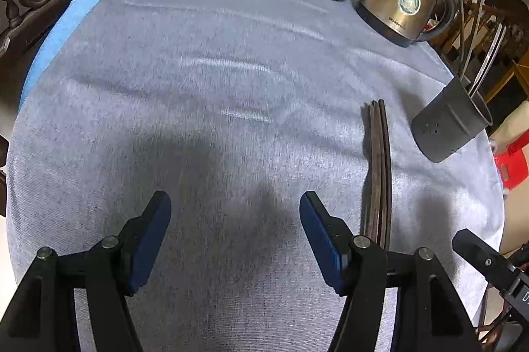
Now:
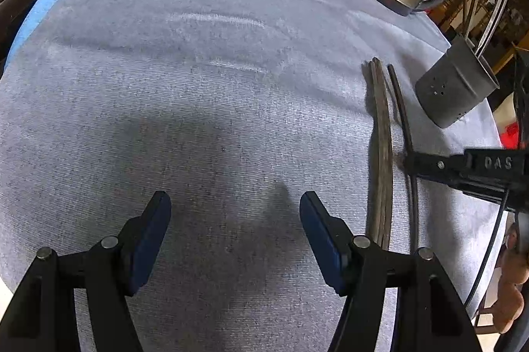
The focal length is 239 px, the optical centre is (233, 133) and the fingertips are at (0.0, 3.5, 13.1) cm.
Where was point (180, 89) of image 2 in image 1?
[193, 138]
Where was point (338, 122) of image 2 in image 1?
[334, 167]
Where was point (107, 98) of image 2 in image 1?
[126, 141]
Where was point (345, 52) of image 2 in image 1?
[343, 95]
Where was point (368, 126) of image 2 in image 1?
[362, 169]
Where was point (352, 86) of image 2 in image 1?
[349, 130]
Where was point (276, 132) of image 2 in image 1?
[278, 178]
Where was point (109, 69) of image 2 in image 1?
[127, 113]
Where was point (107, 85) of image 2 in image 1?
[125, 129]
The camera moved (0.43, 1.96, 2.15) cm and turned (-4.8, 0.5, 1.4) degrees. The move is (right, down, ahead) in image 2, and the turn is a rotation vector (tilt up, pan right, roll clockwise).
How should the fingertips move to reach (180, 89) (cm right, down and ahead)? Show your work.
Match in image 1: (193, 138)
Lens distortion: small
With the camera's turn undone = (193, 138) rotated by (4.8, -0.5, -1.4) degrees = (191, 119)
Parallax in y = 119 - 89 = 30 px
Pixels from centre = 119 - 133 = -14 px
Depth = (focal length × move down - pixels from centre × move ahead) / parallax = (239 × 1.96 - (-14) × 2.15) / 30 = (468.44 - (-30.1)) / 30 = 498.54 / 30 = 16.6 cm
Right of the camera ≈ -3.8 cm
Down from the camera ≈ -3.2 cm
Offset = (right, down, depth) - fingertips = (-3.8, -3.2, 16.6) - (0.0, 3.5, 13.1) = (-3.8, -6.7, 3.5) cm
Would closing now pinch that exact spot? no
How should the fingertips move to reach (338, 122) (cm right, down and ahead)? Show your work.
Match in image 1: (334, 167)
Lens distortion: too large to triangulate
Estimated depth ≈ 17.7 cm
Right of the camera ≈ 8.4 cm
Down from the camera ≈ -0.9 cm
Offset = (right, down, depth) - fingertips = (8.4, -0.9, 17.7) - (0.0, 3.5, 13.1) = (8.4, -4.4, 4.6) cm
Would closing now pinch that exact spot? no
